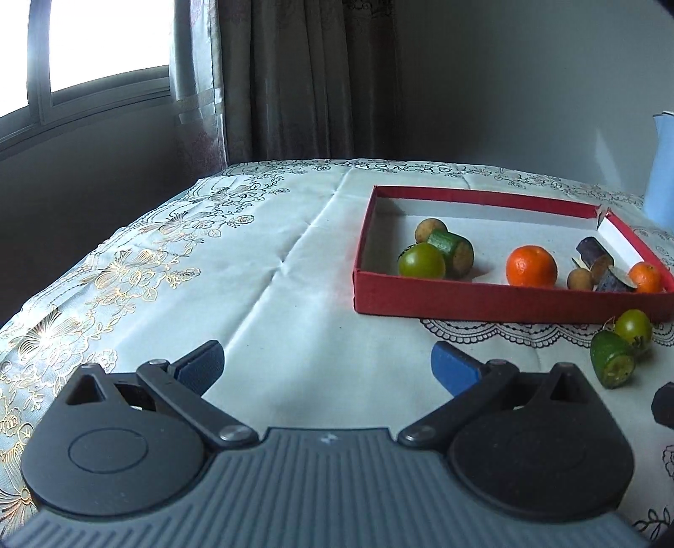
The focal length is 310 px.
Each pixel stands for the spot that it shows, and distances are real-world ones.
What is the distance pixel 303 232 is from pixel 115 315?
0.21 meters

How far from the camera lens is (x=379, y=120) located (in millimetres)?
1171

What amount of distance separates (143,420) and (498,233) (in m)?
0.34

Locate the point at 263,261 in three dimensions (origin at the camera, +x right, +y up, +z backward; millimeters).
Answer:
(-59, 6, -284)

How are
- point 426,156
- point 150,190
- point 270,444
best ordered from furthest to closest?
point 426,156 → point 150,190 → point 270,444

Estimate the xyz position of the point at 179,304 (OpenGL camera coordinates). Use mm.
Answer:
(-119, -30, -232)

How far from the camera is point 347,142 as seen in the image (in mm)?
965

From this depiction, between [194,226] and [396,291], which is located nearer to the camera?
[396,291]

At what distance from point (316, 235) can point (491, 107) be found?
3.481ft

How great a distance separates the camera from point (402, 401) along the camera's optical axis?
0.494ft

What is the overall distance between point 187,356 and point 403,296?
137 mm

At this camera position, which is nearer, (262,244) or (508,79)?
(262,244)

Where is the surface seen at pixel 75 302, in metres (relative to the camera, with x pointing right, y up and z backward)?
(-0.249, -0.035, -0.234)

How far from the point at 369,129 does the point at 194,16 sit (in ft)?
2.59

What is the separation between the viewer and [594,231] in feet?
0.98

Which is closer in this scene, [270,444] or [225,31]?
[270,444]

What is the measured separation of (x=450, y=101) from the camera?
1051 millimetres

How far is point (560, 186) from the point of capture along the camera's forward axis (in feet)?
1.57

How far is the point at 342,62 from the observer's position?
83.2cm

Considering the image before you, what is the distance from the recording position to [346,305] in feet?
0.73

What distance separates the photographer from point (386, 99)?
115.2 centimetres

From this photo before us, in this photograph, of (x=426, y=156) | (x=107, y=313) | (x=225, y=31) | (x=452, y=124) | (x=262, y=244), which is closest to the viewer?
(x=107, y=313)

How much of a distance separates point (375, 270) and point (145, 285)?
20.9 centimetres
